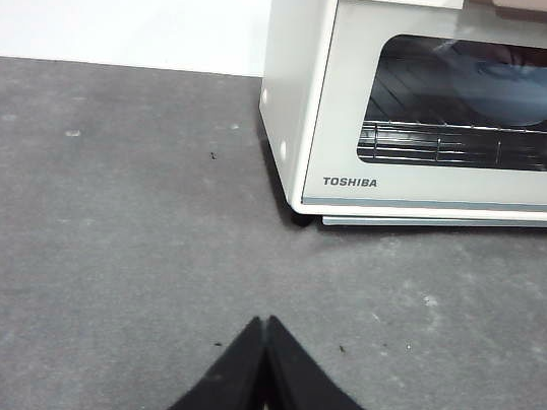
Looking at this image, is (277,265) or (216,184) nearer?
(277,265)

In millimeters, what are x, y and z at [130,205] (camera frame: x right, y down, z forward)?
(-117, 0, 378)

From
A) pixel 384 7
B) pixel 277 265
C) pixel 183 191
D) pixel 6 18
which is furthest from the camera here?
pixel 6 18

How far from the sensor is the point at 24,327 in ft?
0.85

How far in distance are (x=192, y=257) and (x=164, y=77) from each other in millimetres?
413

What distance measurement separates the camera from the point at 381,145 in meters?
0.33

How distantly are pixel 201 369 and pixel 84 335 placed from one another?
0.231 ft

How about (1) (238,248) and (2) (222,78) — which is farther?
(2) (222,78)

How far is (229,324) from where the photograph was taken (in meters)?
0.28

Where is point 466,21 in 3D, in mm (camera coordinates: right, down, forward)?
(117, -112, 288)

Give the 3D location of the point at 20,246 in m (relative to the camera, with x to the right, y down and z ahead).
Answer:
(-0.175, 0.029, 0.318)

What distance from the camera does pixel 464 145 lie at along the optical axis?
345 mm

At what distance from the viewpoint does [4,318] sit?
0.863 ft

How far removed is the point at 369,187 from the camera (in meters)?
0.35

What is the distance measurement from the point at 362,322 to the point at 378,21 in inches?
7.31

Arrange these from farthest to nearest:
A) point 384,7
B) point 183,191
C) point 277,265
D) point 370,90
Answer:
point 183,191
point 277,265
point 370,90
point 384,7

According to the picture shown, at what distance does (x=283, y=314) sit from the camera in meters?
0.29

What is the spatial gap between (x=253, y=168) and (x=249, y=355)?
37.0 centimetres

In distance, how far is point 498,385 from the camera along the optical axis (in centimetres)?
26.8

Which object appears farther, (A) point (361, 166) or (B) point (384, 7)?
(A) point (361, 166)

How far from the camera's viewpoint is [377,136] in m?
0.33

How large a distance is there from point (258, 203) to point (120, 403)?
214 millimetres

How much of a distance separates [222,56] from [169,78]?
0.09 metres
